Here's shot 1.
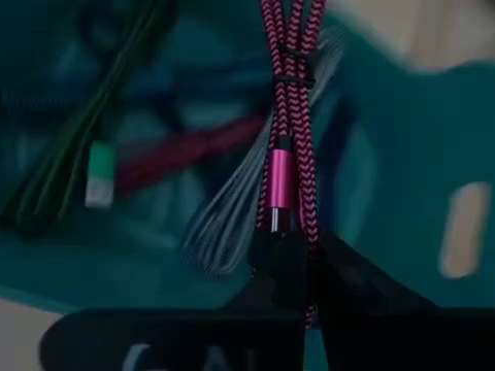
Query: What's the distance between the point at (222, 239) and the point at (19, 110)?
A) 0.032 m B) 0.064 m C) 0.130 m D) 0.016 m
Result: C) 0.130 m
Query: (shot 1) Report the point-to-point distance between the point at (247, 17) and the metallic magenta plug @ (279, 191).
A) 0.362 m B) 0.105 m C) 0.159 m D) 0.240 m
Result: C) 0.159 m
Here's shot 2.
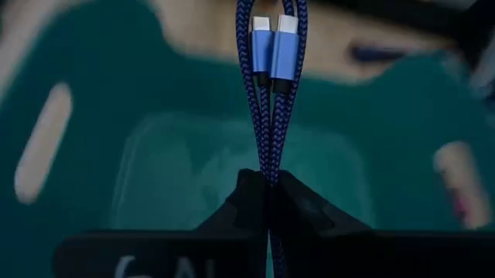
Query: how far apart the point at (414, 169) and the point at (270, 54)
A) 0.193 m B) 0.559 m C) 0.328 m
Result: A) 0.193 m
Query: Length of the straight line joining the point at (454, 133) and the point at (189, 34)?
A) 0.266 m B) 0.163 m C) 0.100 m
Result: A) 0.266 m
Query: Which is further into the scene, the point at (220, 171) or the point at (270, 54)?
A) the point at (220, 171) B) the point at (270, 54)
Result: A) the point at (220, 171)
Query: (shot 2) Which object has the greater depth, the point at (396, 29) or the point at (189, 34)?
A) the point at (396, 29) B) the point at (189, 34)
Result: A) the point at (396, 29)
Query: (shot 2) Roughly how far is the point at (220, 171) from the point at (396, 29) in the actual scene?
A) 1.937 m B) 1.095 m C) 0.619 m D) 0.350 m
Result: D) 0.350 m
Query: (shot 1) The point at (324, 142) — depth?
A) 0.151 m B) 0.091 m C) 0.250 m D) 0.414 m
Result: C) 0.250 m
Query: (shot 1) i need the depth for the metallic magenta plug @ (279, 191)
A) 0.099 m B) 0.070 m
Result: A) 0.099 m
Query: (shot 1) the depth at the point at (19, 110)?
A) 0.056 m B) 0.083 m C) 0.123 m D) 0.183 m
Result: D) 0.183 m
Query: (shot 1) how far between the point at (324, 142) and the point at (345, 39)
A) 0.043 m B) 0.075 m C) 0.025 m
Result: B) 0.075 m
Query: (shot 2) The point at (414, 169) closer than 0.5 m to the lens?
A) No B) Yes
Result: B) Yes
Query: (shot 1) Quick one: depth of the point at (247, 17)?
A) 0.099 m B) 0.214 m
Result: B) 0.214 m
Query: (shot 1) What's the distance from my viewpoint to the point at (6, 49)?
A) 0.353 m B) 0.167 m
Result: B) 0.167 m
